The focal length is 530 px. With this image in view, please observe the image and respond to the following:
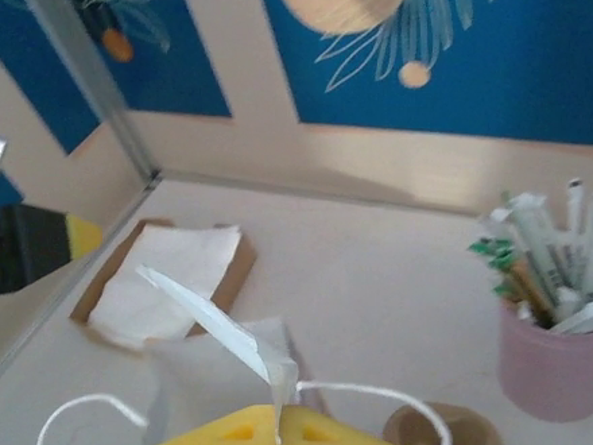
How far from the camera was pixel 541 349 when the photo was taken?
464 mm

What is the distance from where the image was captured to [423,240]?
2.483ft

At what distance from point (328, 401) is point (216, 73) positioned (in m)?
0.51

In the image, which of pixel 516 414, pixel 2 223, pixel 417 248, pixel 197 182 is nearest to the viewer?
pixel 2 223

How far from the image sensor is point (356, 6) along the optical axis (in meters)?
0.63

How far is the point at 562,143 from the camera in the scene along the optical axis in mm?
638

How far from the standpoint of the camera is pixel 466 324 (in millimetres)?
646

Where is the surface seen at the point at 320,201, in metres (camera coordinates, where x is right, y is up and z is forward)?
(0.038, 0.034, 0.871)

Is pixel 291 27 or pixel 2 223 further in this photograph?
pixel 291 27

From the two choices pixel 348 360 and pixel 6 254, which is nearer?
pixel 6 254

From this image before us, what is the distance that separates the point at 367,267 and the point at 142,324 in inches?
13.02

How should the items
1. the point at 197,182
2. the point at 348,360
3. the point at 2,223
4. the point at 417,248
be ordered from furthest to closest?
the point at 197,182, the point at 417,248, the point at 348,360, the point at 2,223

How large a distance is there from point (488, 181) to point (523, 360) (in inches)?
11.93

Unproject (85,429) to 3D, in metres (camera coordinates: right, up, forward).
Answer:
(-0.279, -0.274, 0.676)

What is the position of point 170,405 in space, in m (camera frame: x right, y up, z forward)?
(-0.100, -0.145, 0.412)

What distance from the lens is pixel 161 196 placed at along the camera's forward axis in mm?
999

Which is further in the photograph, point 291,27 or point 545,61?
point 291,27

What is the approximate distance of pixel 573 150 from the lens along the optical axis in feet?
2.10

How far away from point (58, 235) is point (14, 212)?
3.4cm

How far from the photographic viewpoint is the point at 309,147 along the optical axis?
2.772ft

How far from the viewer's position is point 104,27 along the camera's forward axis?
2.816 ft

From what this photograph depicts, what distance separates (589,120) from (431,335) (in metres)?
0.30

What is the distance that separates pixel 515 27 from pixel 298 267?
412 mm
